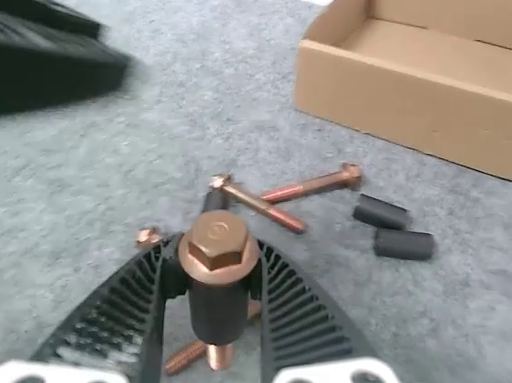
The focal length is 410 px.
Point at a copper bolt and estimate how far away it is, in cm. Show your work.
Position in the image: (347, 177)
Edge pixels: (267, 191), (361, 173)
Size in the image = √((361 − 267)² + (191 − 173)²) = 96 px
Physical size ≈ 7.0 cm
Distance = focal length × physical size ÷ size in the image = 410 × 7.0 ÷ 96 = 29.9 cm
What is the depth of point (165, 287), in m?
0.111
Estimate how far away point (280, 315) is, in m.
0.094
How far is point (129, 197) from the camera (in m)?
0.313
